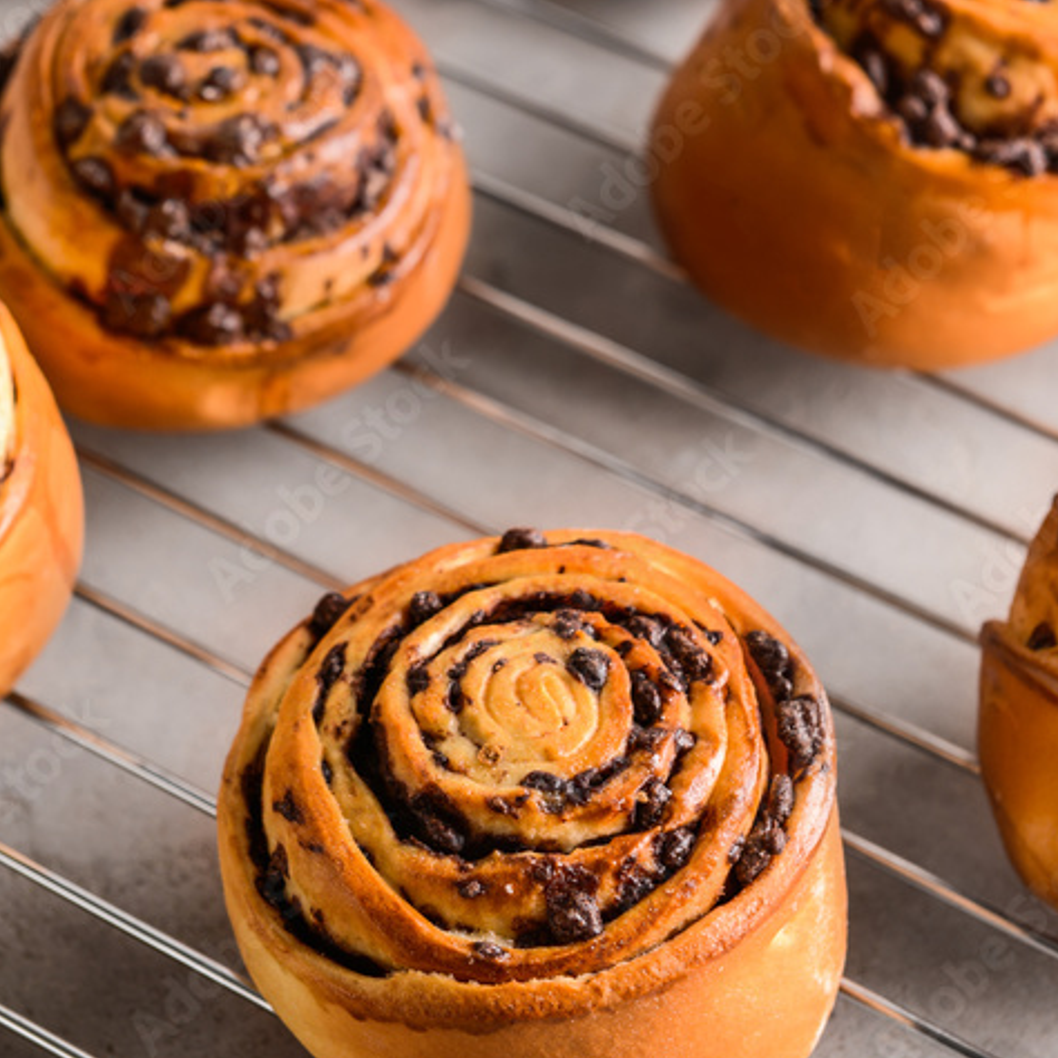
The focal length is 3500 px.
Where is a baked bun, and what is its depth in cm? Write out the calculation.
Pixel: (541, 840)
Edges: (251, 697), (835, 983)
Size in pixels = √((835 − 251)² + (983 − 697)²) = 650 px
Actual size ≈ 8.9 cm
Distance from the camera = focal length × actual size ÷ size in pixels = 3500 × 8.9 ÷ 650 = 47.9 cm
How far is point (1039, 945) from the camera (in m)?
0.516
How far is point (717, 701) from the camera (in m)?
0.488
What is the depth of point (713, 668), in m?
0.492
